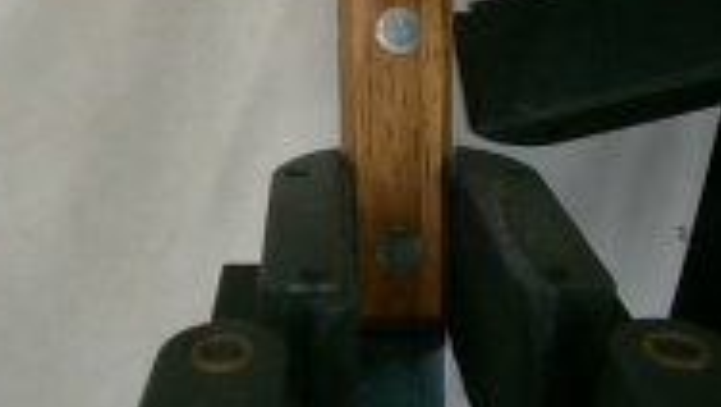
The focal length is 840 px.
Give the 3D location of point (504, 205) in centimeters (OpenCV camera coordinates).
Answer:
(1.5, 0.0, 8.8)

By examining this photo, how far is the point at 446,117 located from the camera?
89 millimetres

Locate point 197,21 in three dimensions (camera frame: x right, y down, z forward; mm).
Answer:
(-33, -37, 164)

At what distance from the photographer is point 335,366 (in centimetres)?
7.5

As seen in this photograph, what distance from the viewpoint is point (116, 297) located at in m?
0.156

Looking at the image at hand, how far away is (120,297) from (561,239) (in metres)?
0.099

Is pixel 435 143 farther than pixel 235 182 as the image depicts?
No

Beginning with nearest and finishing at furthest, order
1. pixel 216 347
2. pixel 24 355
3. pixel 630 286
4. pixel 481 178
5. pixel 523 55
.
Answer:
pixel 216 347, pixel 481 178, pixel 523 55, pixel 24 355, pixel 630 286

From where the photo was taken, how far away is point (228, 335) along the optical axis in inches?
2.85

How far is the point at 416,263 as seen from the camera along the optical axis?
0.091m

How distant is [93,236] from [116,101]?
26 millimetres

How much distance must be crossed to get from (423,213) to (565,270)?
0.019 metres

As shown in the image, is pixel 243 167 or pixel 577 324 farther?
pixel 243 167

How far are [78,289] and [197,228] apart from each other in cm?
2.5

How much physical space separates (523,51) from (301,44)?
0.060 meters

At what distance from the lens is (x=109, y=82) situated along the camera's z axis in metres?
0.159

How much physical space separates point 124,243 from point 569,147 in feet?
0.307

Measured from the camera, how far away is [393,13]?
3.41 inches

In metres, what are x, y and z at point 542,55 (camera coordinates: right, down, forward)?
(0.026, -0.021, 0.119)

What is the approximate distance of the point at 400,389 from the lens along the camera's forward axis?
90mm

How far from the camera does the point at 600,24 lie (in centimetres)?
11.9

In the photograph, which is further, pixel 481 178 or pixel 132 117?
pixel 132 117

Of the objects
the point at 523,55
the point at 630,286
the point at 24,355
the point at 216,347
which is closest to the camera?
the point at 216,347
